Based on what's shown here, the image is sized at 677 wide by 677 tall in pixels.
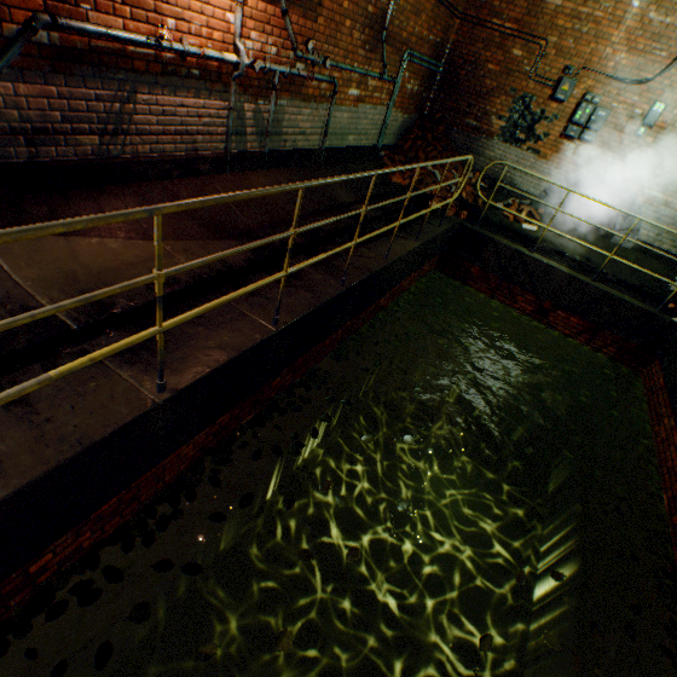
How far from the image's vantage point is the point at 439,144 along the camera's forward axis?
9.61 m

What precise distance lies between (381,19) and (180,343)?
257 inches

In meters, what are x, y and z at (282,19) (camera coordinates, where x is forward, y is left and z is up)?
(4.85, 0.67, 3.85)

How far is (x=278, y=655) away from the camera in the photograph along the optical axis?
566 cm

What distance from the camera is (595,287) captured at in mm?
7371

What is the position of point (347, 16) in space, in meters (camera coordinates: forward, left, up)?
(5.78, -0.14, 4.66)

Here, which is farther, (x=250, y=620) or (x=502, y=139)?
(x=502, y=139)

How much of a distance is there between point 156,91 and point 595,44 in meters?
8.59

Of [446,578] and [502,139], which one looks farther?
[502,139]

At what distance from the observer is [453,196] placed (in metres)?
7.13

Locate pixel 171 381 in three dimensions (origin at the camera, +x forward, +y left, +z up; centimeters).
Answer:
(282, 120, -31)

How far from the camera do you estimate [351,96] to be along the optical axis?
6837 mm

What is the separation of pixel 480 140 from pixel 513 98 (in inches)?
40.4

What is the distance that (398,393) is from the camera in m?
10.4

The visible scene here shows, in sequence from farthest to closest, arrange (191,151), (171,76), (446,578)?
(446,578), (191,151), (171,76)

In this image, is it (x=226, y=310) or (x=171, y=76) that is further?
(x=171, y=76)

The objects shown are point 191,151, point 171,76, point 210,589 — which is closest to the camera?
point 171,76

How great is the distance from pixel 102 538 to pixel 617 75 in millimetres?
11129

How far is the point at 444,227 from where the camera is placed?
7591 mm

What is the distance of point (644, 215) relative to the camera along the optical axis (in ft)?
27.4

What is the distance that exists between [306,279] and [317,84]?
3.45m

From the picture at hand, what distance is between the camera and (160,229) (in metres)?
2.04

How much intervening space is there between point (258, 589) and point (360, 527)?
2.32 metres
